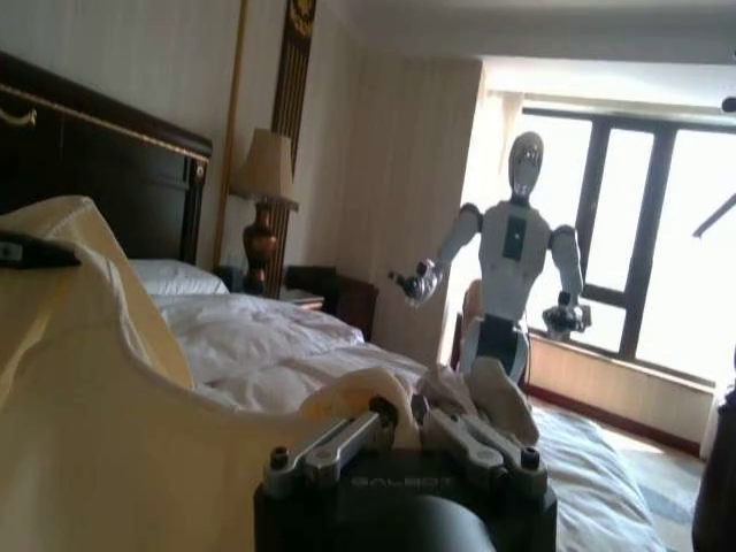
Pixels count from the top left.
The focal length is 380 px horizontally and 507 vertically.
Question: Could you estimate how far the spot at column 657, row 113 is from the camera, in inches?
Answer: The depth is 145.5 in.

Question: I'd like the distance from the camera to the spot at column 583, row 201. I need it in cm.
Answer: Roughly 397.7 cm.

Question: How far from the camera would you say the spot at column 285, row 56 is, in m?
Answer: Its depth is about 2.585 m.

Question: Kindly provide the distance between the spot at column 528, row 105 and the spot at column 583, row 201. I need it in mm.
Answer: I'd say 1003 mm.

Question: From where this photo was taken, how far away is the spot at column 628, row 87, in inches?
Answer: Its depth is about 125.7 in.

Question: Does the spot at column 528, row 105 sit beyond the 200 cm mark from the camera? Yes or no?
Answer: yes

